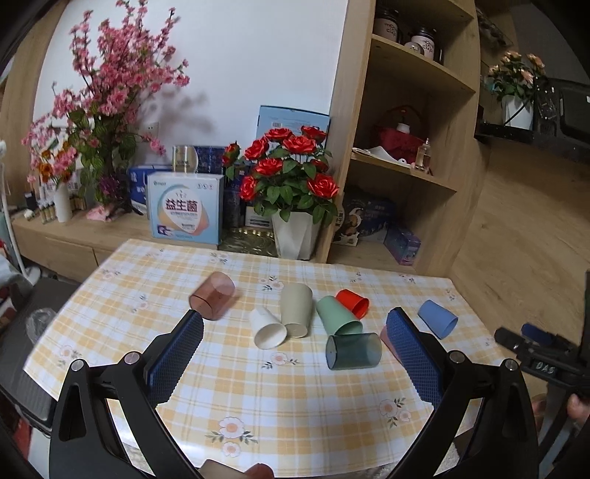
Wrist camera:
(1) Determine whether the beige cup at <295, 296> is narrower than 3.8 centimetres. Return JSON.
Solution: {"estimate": false}
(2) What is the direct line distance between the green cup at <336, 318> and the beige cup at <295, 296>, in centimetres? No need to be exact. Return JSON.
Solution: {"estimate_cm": 10}
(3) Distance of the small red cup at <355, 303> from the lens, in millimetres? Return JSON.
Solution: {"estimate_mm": 488}
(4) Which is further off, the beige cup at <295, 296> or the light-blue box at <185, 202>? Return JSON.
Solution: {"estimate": "light-blue box"}
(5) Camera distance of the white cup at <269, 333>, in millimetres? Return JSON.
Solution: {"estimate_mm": 414}
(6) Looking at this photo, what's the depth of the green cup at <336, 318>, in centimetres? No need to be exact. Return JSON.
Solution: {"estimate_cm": 43}
